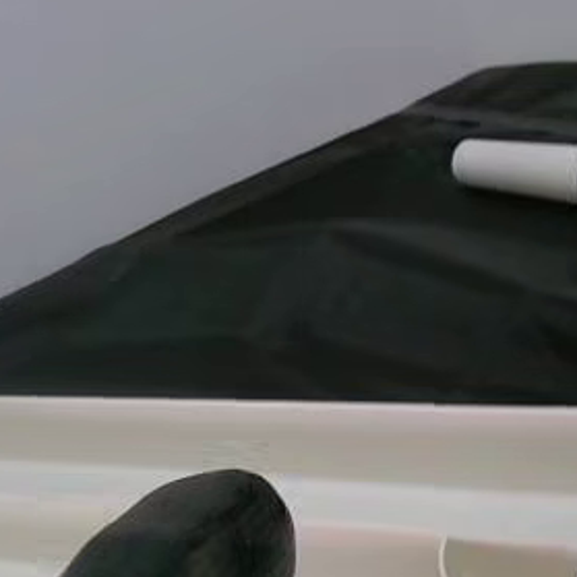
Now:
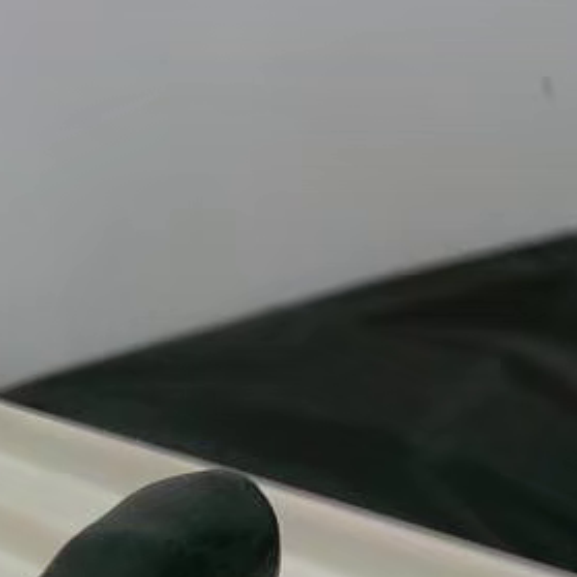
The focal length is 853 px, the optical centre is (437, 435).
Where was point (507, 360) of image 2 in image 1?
[336, 241]
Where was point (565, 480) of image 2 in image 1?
[400, 332]
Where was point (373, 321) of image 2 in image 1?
[199, 237]
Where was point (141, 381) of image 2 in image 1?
out of view
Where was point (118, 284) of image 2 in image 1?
out of view
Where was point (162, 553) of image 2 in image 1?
on the gripper
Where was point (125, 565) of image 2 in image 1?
on the gripper
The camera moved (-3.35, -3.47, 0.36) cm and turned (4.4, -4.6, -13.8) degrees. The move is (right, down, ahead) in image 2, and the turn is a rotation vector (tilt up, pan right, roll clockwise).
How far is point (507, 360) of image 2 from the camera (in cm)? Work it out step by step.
In image 1: (336, 241)
Lens distortion: small
With the camera's turn undone = (336, 241) rotated by (-4.4, 4.6, 13.8) degrees = (446, 299)
Shift in x = 446 - 507 = -61 px
Pixels from centre = 446 - 437 = 9 px
Depth = (focal length × move right - pixels from centre × move ahead) / shift = (853 × (-3.35) - 9 × 0.36) / (-61) = (-2857.55 - 3.24) / (-61) = -2860.79 / (-61) = 46.9 cm
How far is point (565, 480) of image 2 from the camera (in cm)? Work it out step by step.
In image 1: (400, 332)
Lens distortion: small
With the camera's turn undone = (400, 332) rotated by (-4.4, 4.6, 13.8) degrees = (486, 400)
Shift in y = 400 - 480 = -80 px
Pixels from centre = 400 - 435 = -35 px
Depth = (focal length × move down - pixels from centre × move ahead) / shift = (853 × (-3.47) - (-35) × 0.36) / (-80) = (-2959.91 - (-12.6)) / (-80) = -2947.31 / (-80) = 36.8 cm
